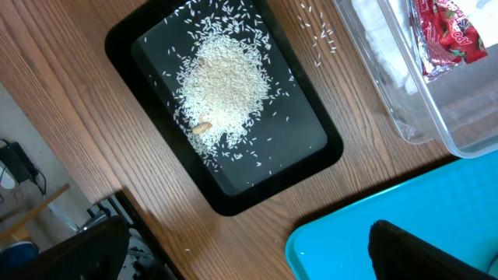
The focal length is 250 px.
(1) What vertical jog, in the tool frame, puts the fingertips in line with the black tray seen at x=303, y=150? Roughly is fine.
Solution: Down 9 centimetres
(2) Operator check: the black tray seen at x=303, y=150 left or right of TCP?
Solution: Right
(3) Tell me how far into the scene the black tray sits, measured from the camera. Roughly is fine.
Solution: ~35 centimetres
